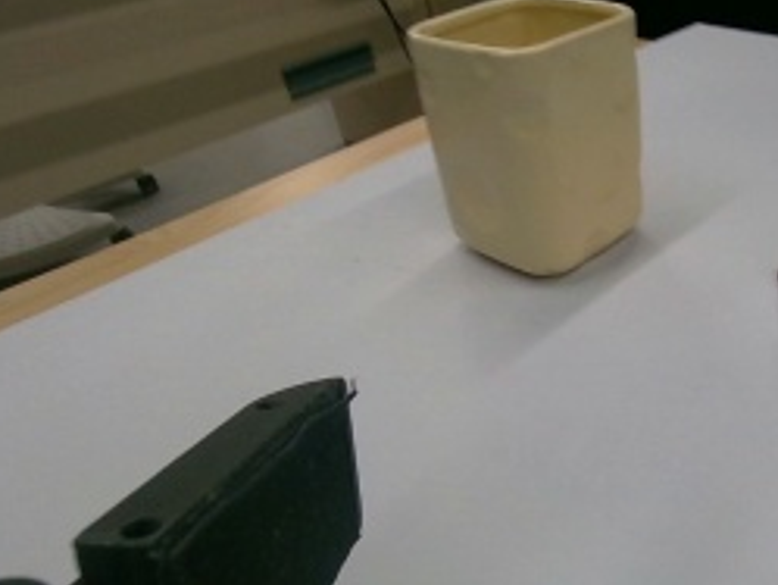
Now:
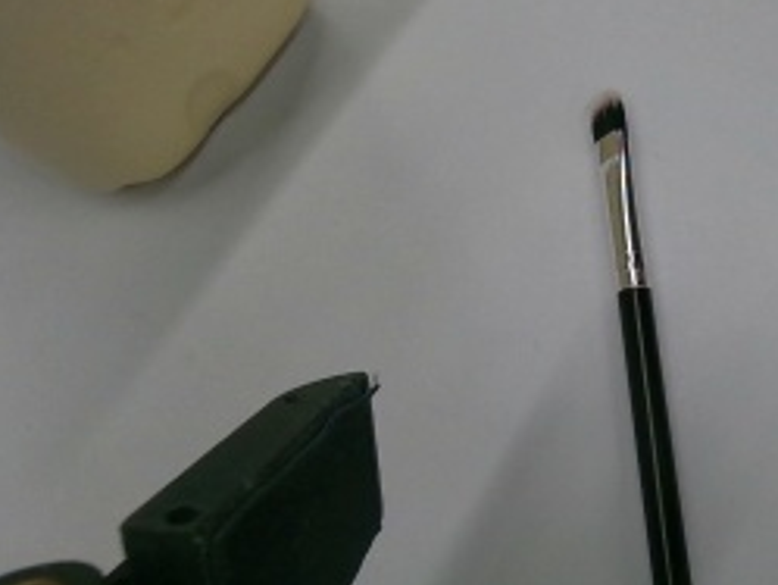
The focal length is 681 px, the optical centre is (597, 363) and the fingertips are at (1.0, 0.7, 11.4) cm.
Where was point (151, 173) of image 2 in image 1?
[559, 267]
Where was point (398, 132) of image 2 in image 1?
[676, 271]
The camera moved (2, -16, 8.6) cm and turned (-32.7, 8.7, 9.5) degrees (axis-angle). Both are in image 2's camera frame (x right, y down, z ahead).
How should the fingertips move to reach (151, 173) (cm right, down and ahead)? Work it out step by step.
In image 1: (559, 267)
Lens distortion: small
With the camera's turn undone = (559, 267) rotated by (32.7, -8.7, -9.5) degrees = (362, -210)
Parallax in y = -210 - 173 = -383 px
Pixels from centre = -210 - 363 = -573 px
Depth = (focal length * move down - pixels from centre * move ahead) / parallax = (681 * (-16) - (-573) * 8.6) / (-383) = (-10896 - (-4927.8)) / (-383) = -5968.2 / (-383) = 15.6 cm
Right of the camera = (x - centre x) * depth / focal length = (151 - 597) * 15.6 / 681 = -10.2 cm
Down from the camera = (y - centre y) * depth / focal length = (173 - 363) * 15.6 / 681 = -4.4 cm
From the fingertips = (right, down, depth) - fingertips = (-10.2, -4.4, 15.6) - (1.0, 0.7, 11.4) = (-11.2, -5.1, 4.2) cm
Would closing now pinch that exact spot? no
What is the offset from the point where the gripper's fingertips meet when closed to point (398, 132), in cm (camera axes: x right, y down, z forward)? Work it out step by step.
In image 1: (676, 271)
Lens distortion: small
With the camera's turn undone = (676, 271) rotated by (32.7, -8.7, -9.5) degrees = (517, -221)
Parallax in y = -221 - 132 = -353 px
Pixels from centre = -221 - 363 = -584 px
Depth = (focal length * move down - pixels from centre * move ahead) / parallax = (681 * (-16) - (-584) * 8.6) / (-353) = (-10896 - (-5022.4)) / (-353) = -5873.6 / (-353) = 16.6 cm
Right of the camera = (x - centre x) * depth / focal length = (398 - 597) * 16.6 / 681 = -4.9 cm
Down from the camera = (y - centre y) * depth / focal length = (132 - 363) * 16.6 / 681 = -5.6 cm
From the fingertips = (right, down, depth) - fingertips = (-4.9, -5.6, 16.6) - (1.0, 0.7, 11.4) = (-5.9, -6.3, 5.2) cm
Would closing now pinch that exact spot? no
